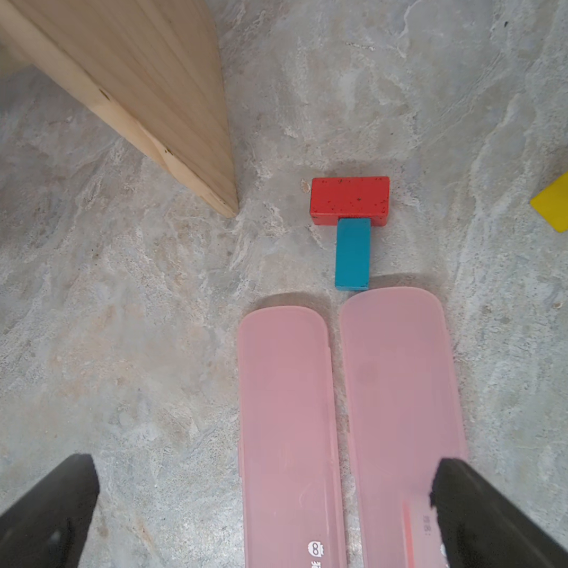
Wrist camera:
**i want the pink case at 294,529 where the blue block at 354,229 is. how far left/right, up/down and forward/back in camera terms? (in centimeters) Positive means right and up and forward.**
[4.6, 21.7, -0.2]

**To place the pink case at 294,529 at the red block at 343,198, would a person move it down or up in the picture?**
up

